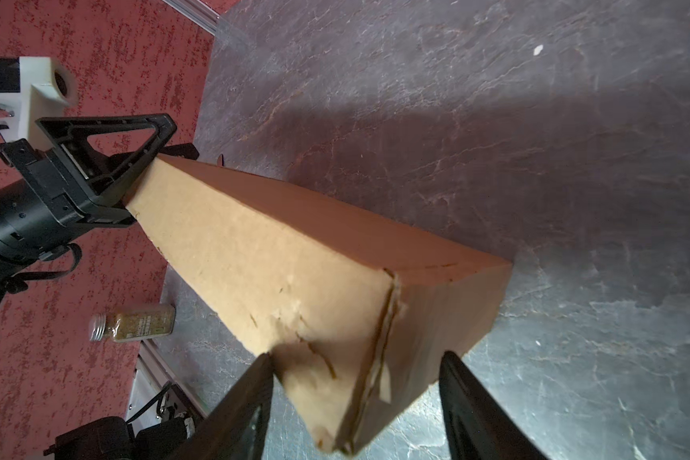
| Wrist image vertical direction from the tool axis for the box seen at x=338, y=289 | Up. |
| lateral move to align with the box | Left 5 mm. |
